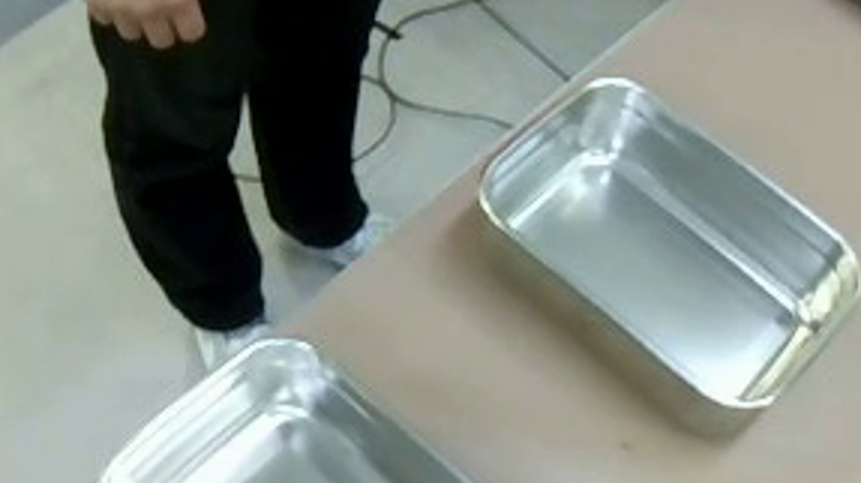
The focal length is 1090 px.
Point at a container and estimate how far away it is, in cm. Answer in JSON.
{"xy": [670, 250], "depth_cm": 58.8}
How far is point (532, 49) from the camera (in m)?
1.84
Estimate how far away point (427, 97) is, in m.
1.78
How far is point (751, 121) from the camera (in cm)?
64.0
